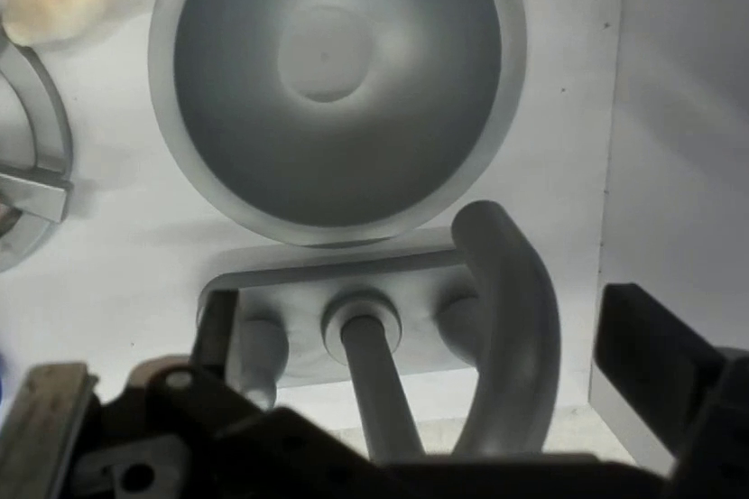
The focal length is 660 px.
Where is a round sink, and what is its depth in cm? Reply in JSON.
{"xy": [324, 161], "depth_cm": 30.4}
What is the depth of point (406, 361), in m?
0.326
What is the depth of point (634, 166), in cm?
29.3
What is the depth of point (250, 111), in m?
0.295
